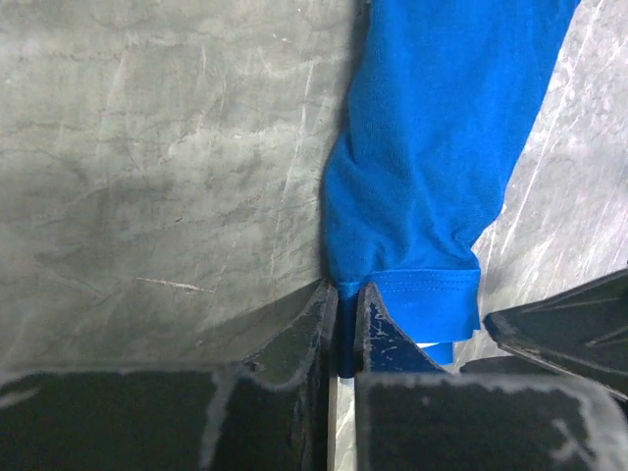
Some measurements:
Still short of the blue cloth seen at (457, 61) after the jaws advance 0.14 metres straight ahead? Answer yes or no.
No
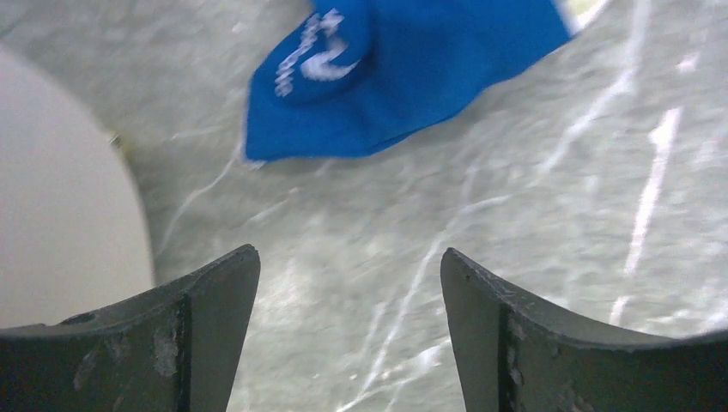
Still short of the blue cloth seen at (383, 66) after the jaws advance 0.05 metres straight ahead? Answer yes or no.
Yes
